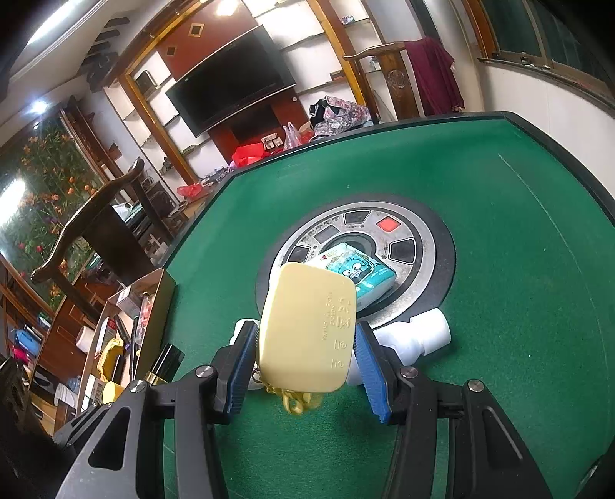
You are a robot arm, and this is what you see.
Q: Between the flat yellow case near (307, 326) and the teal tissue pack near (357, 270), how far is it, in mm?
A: 108 mm
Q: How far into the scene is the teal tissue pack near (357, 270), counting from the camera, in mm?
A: 209 mm
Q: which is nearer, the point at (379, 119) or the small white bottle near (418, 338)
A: the small white bottle near (418, 338)
